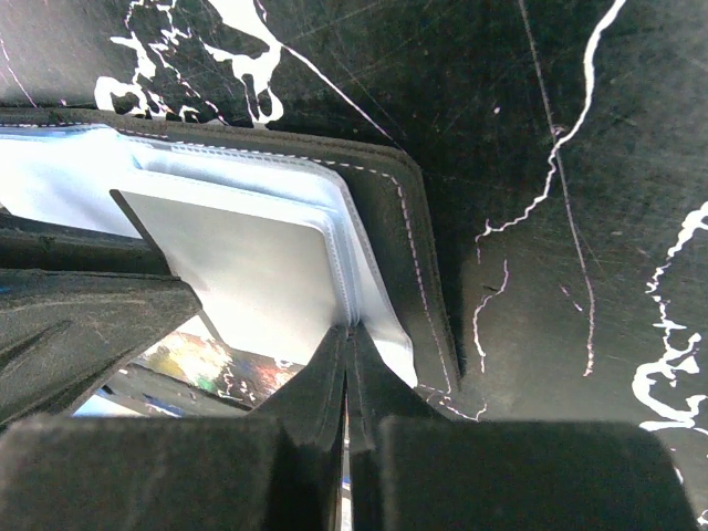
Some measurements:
<question>distance camera the point at 77,430
Roughly is fine.</question>
<answer>The point at 77,430 sits 33 millimeters from the camera.</answer>
<question>How far does the point at 656,81 lie from the point of view of this shot? Roughly is fine.</question>
<answer>The depth of the point at 656,81 is 67 millimeters.</answer>
<question>depth of the point at 500,107
Roughly is fine.</question>
<answer>Measured from the camera, the point at 500,107 is 79 millimeters away.</answer>
<question>Is the point at 499,264 nearer the camera than the point at 458,32 is? (yes/no)</question>
<answer>No.</answer>
<question>In this picture, how far from the camera is the point at 604,364? Roughly is fine.</question>
<answer>The range from the camera to the point at 604,364 is 121 millimeters.</answer>
<question>Estimate, in the real 3D scene, the distance from the point at 458,32 to the point at 656,81. Roughly is fine.</question>
<answer>The segment joining the point at 458,32 and the point at 656,81 has a length of 29 millimeters.</answer>
